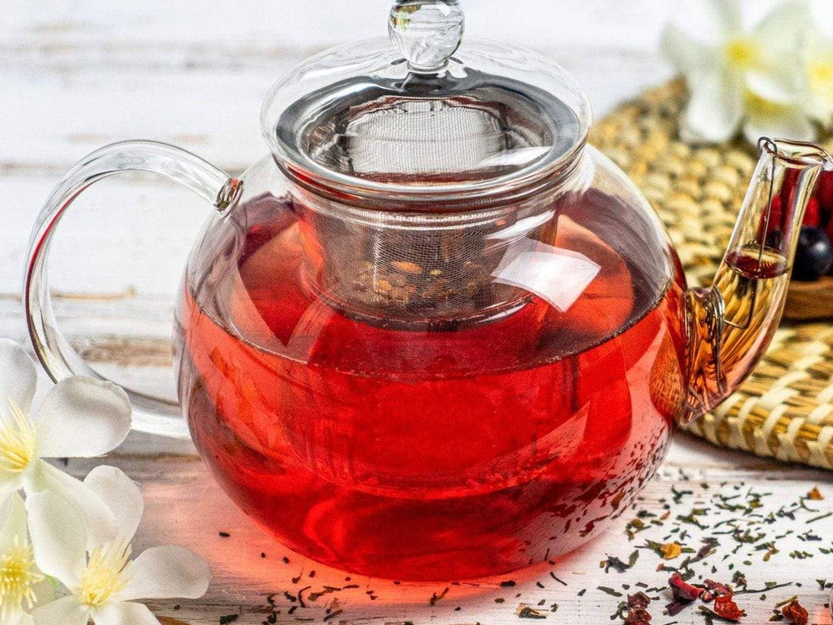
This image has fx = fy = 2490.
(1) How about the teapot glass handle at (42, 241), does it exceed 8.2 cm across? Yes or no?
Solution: no
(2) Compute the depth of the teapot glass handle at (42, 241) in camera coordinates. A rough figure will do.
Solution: approximately 59 cm
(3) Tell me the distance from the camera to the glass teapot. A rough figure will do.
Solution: approximately 56 cm
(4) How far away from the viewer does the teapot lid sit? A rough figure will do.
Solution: approximately 57 cm
